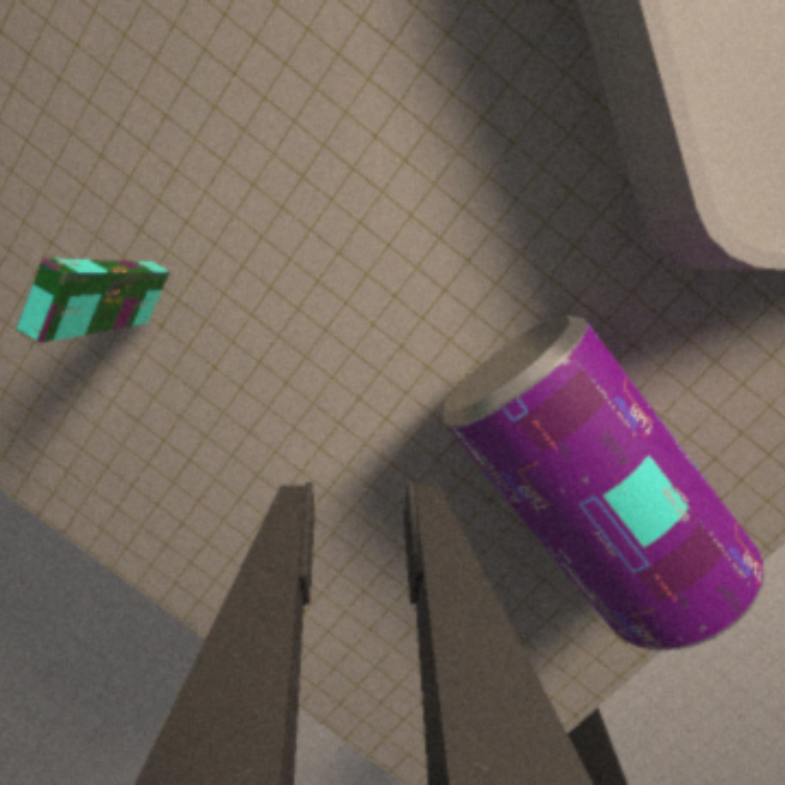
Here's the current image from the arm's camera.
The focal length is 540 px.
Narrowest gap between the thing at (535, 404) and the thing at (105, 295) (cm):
13.8
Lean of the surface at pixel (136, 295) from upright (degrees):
0
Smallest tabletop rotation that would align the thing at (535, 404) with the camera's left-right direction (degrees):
51
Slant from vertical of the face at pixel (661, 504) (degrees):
68
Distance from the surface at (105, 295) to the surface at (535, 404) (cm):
16.6
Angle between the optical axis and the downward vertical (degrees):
13
